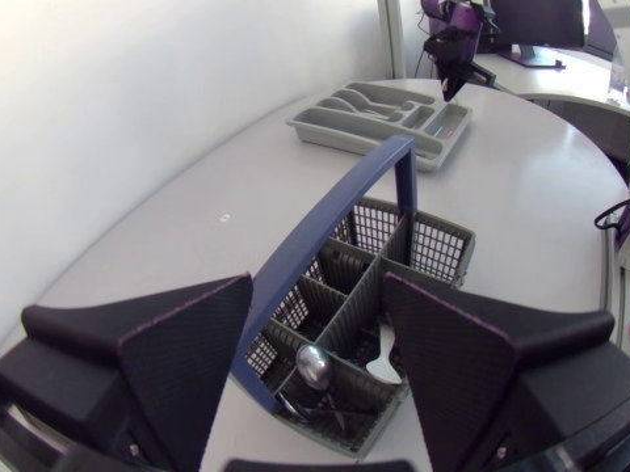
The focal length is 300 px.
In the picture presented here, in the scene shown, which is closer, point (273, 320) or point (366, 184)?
point (366, 184)

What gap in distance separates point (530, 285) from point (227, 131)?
782mm

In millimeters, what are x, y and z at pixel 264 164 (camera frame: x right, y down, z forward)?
(-112, -156, 634)

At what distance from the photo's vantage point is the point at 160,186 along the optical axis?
0.671m

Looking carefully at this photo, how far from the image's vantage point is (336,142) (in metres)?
0.594

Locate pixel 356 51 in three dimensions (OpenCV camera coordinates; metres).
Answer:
(0.168, -0.747, 1.036)

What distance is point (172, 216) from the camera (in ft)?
1.857

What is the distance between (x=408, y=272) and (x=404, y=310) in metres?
0.172

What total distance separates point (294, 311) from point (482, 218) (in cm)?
31.9

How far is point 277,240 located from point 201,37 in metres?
0.560

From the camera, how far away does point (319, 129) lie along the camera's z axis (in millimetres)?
587

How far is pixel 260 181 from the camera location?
23.21 inches

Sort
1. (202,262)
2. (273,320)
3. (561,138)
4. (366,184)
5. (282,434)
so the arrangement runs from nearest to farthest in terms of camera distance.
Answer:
(366,184) < (273,320) < (282,434) < (202,262) < (561,138)

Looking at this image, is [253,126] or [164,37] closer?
[164,37]

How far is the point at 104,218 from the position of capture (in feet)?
1.895

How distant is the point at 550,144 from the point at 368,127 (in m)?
0.441

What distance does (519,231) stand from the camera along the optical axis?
376 mm

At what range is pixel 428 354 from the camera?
0.070 m

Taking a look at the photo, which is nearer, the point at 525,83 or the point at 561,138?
the point at 561,138

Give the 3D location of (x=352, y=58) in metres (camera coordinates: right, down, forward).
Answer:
(0.150, -0.710, 1.034)

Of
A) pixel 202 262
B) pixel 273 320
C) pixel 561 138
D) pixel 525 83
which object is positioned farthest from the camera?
pixel 525 83

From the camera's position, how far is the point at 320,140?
2.040 feet

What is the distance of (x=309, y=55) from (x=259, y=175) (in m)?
0.552
